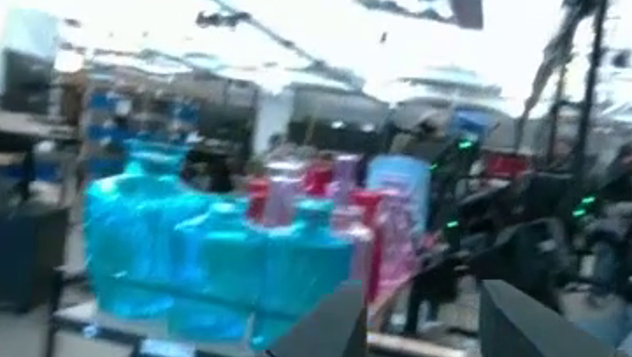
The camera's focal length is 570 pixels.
- depth to the spot at (420, 78): 14.9 feet
- camera range to the spot at (192, 218): 1.4 feet
- the spot at (116, 67) z distance from camera: 16.2 feet
